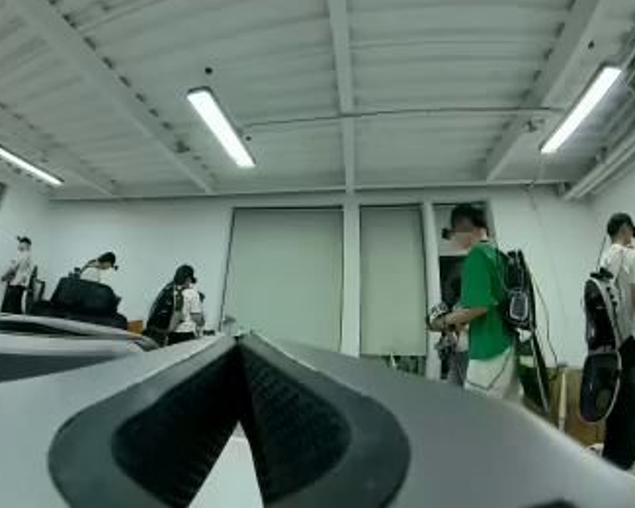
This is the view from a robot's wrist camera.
checking depth order, point [340, 137] or point [438, 249] nearer the camera?
Answer: Point [340, 137]
checking depth order, point [26, 51] or point [71, 0] nearer the camera?
Answer: Point [71, 0]
checking depth order, point [114, 151] or point [301, 73] nearer the camera?
Answer: Point [301, 73]
